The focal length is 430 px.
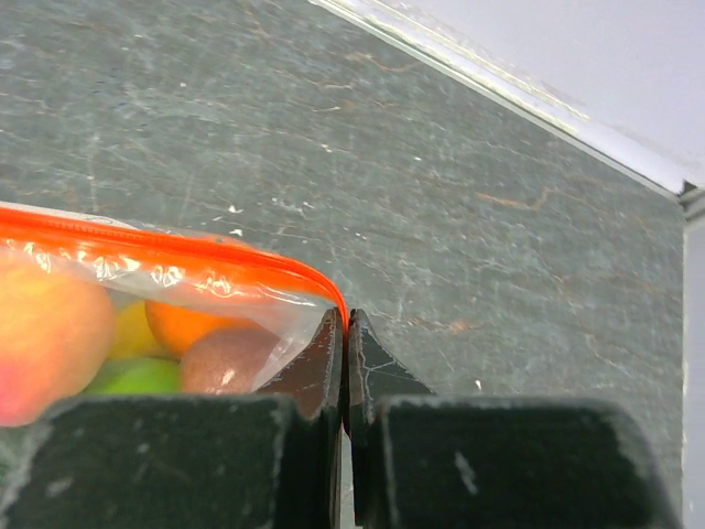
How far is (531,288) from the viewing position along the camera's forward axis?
18.39 inches

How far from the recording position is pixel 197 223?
0.394 meters

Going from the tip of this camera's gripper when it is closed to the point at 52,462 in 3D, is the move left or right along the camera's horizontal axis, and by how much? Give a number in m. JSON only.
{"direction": "left", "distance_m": 0.020}

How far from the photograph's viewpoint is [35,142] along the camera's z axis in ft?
1.258

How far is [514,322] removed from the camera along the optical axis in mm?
443

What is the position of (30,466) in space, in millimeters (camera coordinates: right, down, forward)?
(-24, 15, 31)

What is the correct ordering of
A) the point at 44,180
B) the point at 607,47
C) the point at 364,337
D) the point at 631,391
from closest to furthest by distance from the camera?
1. the point at 364,337
2. the point at 44,180
3. the point at 631,391
4. the point at 607,47

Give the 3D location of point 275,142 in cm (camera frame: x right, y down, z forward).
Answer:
(-8.1, -13.0, 45.4)

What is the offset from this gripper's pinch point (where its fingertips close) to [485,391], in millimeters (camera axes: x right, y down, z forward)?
(127, 102, 254)

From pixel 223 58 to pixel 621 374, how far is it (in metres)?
0.556

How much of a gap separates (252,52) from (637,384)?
56.4 centimetres

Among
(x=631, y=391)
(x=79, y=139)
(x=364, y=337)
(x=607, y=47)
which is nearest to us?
(x=364, y=337)

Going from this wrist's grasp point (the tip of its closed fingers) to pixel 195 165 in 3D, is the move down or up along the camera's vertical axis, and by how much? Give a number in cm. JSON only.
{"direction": "up", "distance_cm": 11.4}

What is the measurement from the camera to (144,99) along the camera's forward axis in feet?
1.418

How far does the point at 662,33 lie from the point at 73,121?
0.642 metres

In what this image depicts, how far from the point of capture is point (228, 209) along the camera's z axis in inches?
16.07

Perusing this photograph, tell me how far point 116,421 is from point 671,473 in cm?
54.7

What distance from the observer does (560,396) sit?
422 mm

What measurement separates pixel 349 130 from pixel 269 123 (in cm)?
9.0

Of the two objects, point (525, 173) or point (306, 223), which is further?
point (525, 173)

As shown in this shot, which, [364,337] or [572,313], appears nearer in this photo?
[364,337]

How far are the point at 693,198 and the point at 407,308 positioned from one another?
0.499m

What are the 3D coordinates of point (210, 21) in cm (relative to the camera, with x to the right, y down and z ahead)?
(-16.6, -28.6, 50.0)

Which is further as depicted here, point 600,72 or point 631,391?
point 600,72

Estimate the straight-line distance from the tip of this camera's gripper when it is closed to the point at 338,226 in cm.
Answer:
28.9

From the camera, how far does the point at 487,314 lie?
438 millimetres

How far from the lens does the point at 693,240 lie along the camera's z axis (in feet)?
1.901
